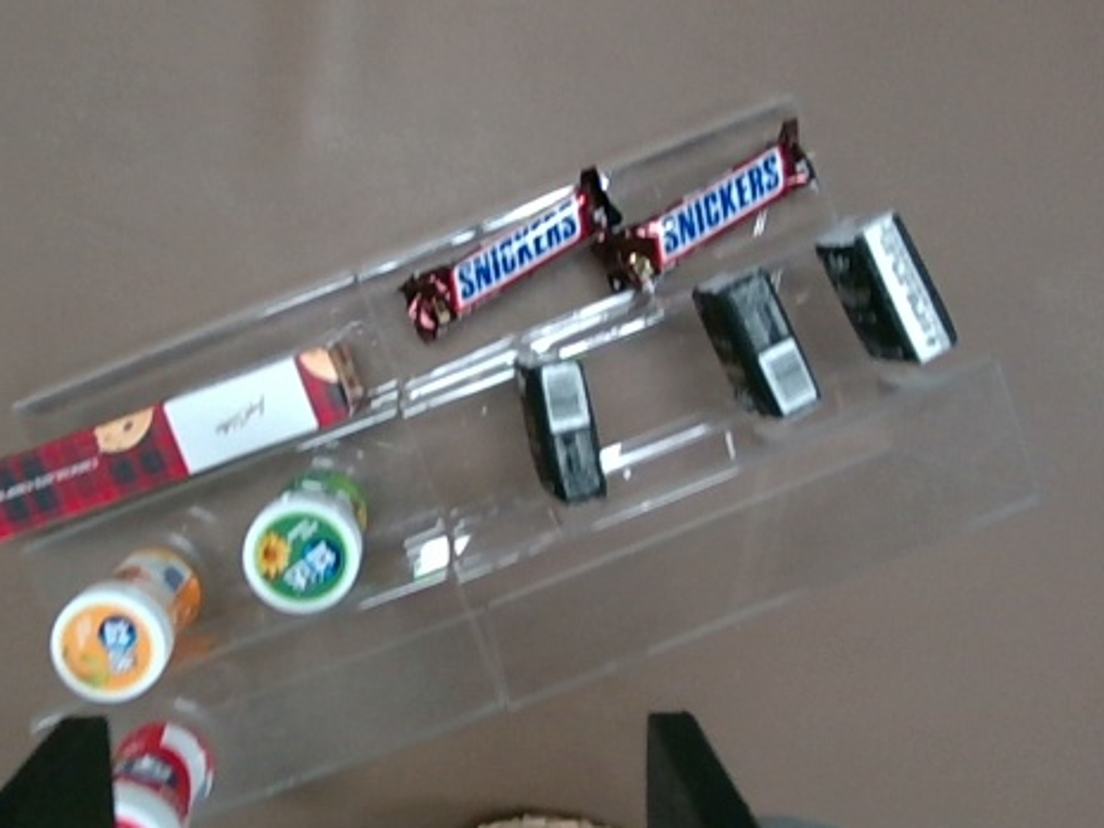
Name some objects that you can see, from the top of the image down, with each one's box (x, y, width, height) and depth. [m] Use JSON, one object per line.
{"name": "clear plastic tray", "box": [17, 102, 1018, 712], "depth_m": 0.603}
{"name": "small chocolate bar", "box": [595, 119, 219, 171], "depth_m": 0.544}
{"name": "small chocolate bar", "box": [400, 183, 197, 160], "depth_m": 0.535}
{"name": "small chocolate bar", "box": [816, 212, 140, 152], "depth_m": 0.447}
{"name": "small chocolate bar", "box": [692, 269, 129, 150], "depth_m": 0.449}
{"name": "small chocolate bar", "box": [519, 362, 88, 142], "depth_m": 0.452}

